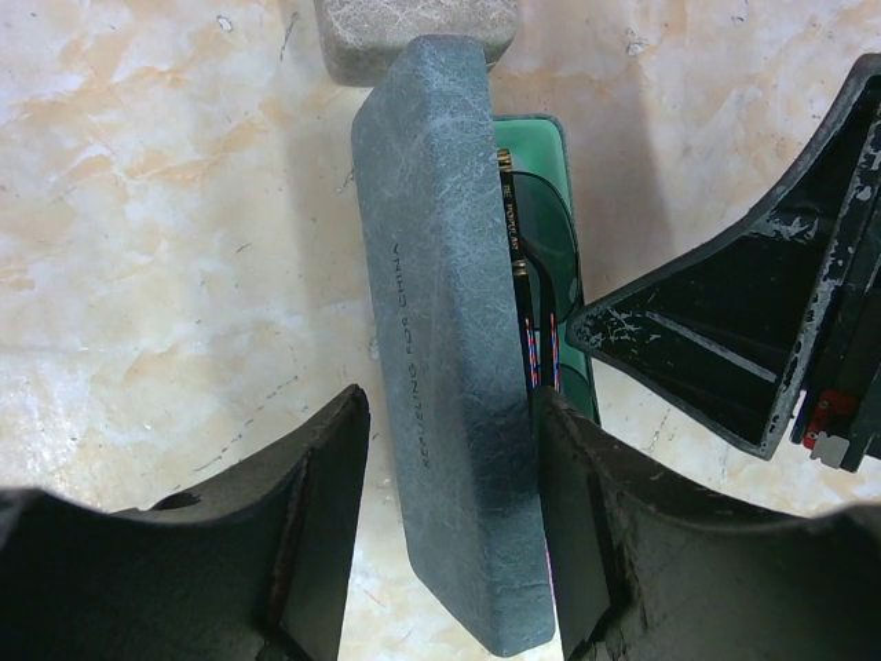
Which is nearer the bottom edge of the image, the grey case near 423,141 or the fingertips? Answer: The fingertips.
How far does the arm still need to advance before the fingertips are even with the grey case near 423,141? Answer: 4.0 centimetres forward.
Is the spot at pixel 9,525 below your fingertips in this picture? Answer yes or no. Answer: Yes.
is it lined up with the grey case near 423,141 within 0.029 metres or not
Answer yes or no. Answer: no
